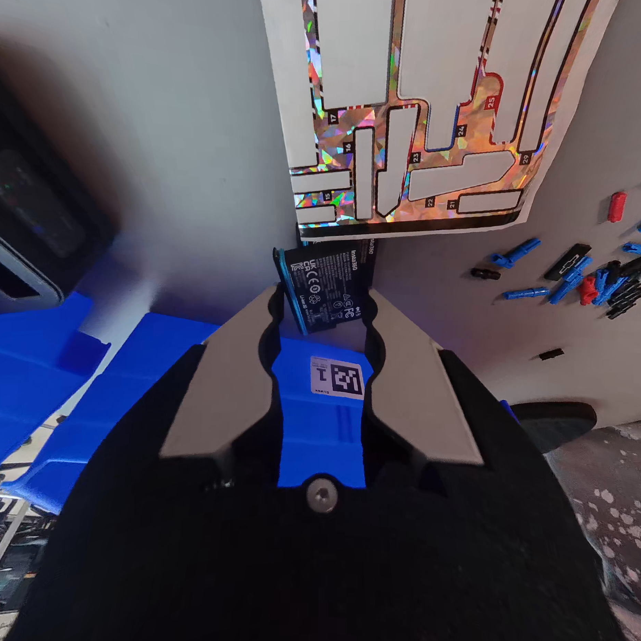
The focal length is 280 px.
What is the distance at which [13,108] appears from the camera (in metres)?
0.097

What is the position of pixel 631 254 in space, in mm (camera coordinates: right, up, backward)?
(177, 38, -155)

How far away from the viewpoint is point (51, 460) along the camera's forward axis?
0.371 ft

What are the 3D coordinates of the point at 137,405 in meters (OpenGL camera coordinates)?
(-0.048, -0.022, -0.073)

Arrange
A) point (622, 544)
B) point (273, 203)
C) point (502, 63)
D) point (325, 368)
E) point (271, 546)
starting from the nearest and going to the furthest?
1. point (271, 546)
2. point (502, 63)
3. point (273, 203)
4. point (325, 368)
5. point (622, 544)

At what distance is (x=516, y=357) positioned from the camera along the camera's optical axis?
0.772 ft

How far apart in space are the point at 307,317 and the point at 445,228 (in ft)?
0.267

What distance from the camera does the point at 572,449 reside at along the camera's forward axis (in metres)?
0.385

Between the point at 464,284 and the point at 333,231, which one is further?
the point at 464,284

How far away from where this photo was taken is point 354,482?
0.476 feet

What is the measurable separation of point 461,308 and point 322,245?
0.116 m

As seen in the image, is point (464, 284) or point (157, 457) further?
point (464, 284)

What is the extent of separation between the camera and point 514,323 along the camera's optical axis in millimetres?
201

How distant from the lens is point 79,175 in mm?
120

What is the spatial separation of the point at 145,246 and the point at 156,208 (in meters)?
0.026

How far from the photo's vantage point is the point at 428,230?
0.119 metres

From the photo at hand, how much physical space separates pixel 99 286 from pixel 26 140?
8.5 cm

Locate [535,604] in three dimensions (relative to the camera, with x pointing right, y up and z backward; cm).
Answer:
(3.1, -4.1, -4.0)

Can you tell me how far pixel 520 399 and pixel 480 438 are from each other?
296 millimetres

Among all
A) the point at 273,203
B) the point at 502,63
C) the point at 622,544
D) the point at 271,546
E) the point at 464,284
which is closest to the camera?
the point at 271,546

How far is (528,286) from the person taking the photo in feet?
0.567

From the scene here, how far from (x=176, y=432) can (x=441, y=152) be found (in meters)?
0.126

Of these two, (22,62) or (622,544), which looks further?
(622,544)
